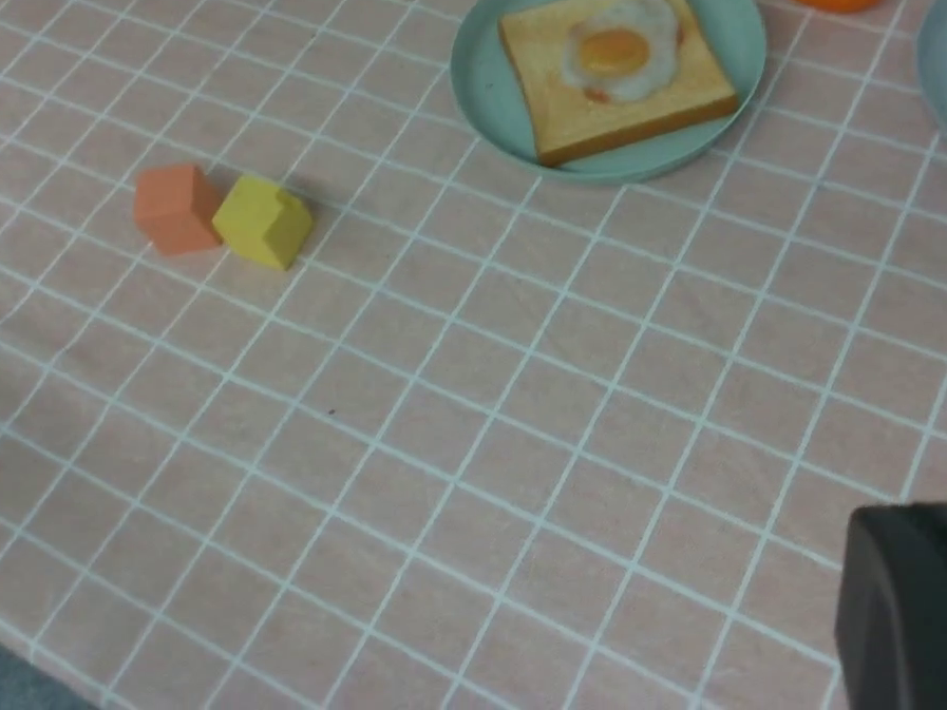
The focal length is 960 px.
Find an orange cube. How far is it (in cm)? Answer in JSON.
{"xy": [178, 199], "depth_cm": 51.8}
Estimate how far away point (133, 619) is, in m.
0.460
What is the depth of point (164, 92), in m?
0.625
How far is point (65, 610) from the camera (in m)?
0.467
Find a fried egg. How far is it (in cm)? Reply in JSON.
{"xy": [620, 57], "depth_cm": 54.6}
